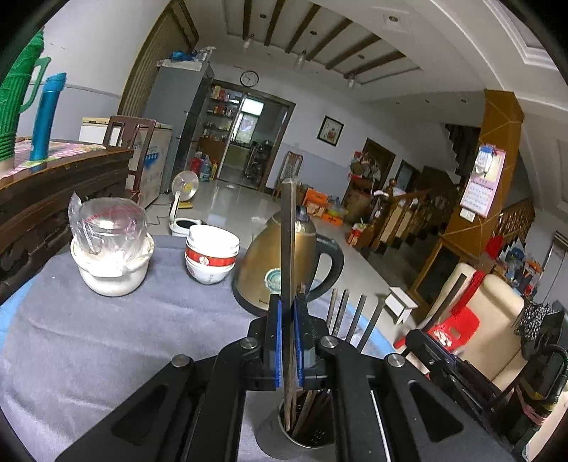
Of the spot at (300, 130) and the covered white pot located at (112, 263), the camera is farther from the spot at (300, 130).
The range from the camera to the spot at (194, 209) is 244 cm.
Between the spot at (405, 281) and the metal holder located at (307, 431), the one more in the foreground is the metal holder located at (307, 431).
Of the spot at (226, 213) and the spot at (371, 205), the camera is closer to the spot at (226, 213).
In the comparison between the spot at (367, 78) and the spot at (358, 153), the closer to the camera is the spot at (367, 78).
